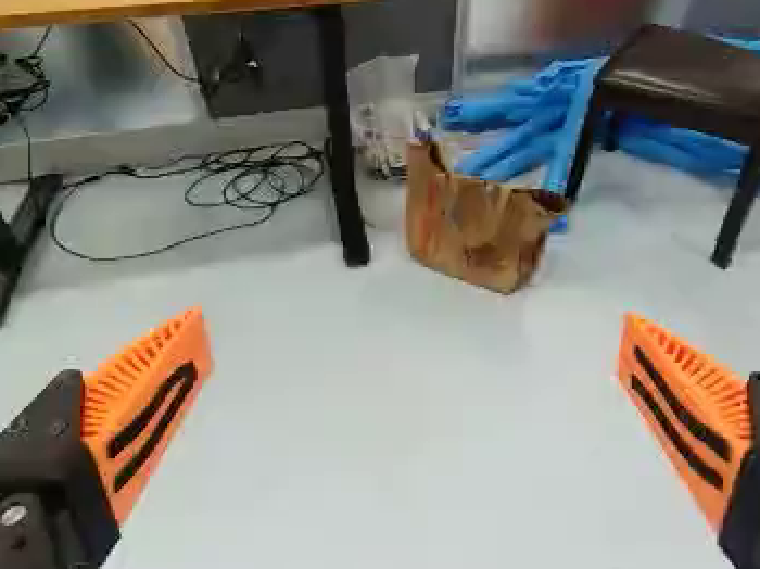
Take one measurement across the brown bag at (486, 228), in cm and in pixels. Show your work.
Physical size ≈ 35.0 cm
Edge pixels: (406, 194), (542, 252)
Size in the image = √((542 - 406)² + (252 - 194)²) = 148 px
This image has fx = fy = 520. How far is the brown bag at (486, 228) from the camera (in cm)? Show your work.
Distance = focal length × physical size / size in the image = 520 × 35.0 / 148 = 123.0 cm
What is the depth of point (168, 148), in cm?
164.2
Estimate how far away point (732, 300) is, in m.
1.279
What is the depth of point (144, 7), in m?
0.827
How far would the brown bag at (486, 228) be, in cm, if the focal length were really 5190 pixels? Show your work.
Distance = focal length × physical size / size in the image = 5190 × 35.0 / 148 = 1227.4 cm
